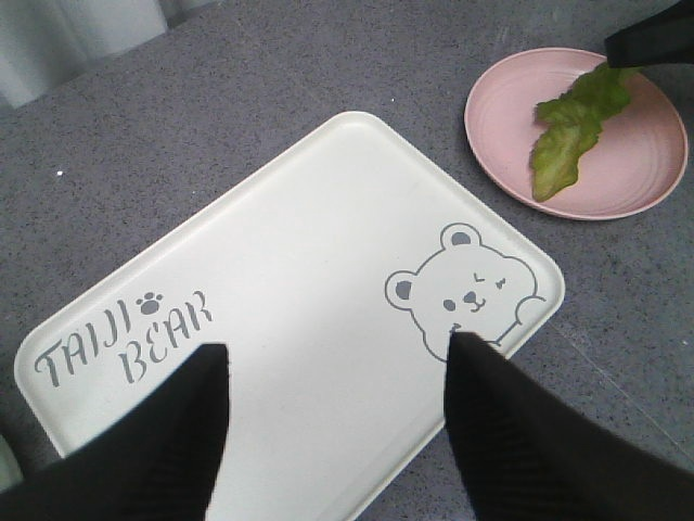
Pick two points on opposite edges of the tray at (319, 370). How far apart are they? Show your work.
Physical span: about 26.1 cm
Endpoints: (174, 230), (410, 458)
Apparent span = sqrt((410 - 174)^2 + (458 - 230)^2) = 328 px
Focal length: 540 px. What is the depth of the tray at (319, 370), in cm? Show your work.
Distance from the camera = focal length * physical span / apparent span = 540 * 26.1 / 328 = 43.0 cm
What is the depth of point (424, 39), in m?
0.58
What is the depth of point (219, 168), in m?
0.50
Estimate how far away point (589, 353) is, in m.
0.41
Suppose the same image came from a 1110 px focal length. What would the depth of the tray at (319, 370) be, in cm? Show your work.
Distance from the camera = focal length * physical span / apparent span = 1110 * 26.1 / 328 = 88.3 cm
